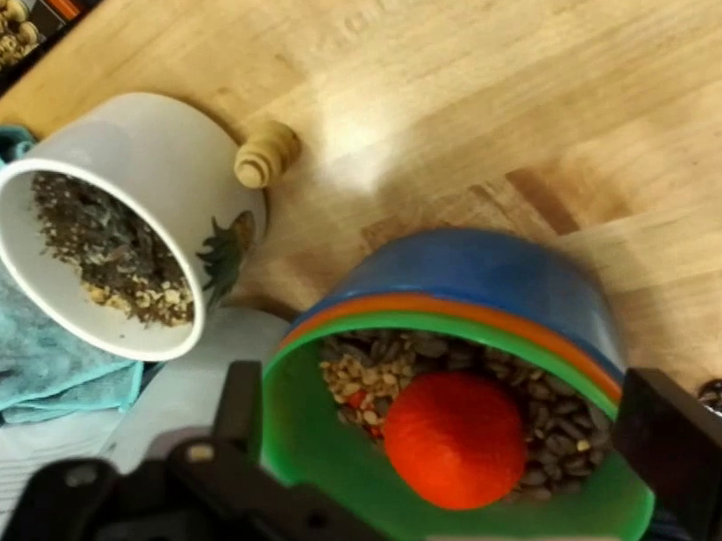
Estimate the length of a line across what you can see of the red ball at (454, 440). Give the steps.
Actual size ≈ 4.3 cm
Edge pixels: (447, 372), (462, 509)
Apparent size = √((462 - 447)² + (509 - 372)²) = 138 px
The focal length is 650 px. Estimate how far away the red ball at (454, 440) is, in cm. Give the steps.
Depth = focal length · actual size / apparent size = 650 · 4.3 / 138 = 20.3 cm
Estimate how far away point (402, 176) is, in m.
0.211
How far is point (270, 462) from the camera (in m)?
0.224
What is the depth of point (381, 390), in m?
0.230
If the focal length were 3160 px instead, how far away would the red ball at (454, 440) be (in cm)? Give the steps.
Depth = focal length · actual size / apparent size = 3160 · 4.3 / 138 = 98.5 cm
